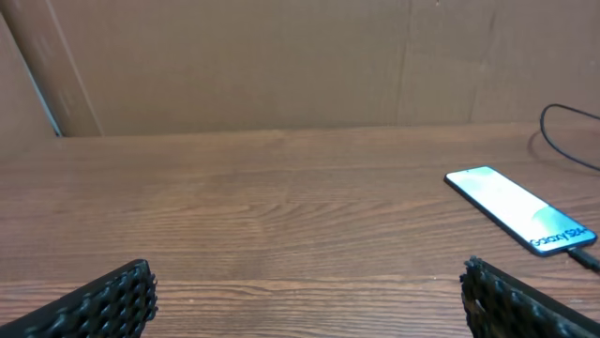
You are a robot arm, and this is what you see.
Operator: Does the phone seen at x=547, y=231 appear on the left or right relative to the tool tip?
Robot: Right.
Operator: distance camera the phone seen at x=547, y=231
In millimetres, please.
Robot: 325 mm.
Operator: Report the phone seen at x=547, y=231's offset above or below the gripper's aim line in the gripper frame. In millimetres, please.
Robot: Down by 131 mm.
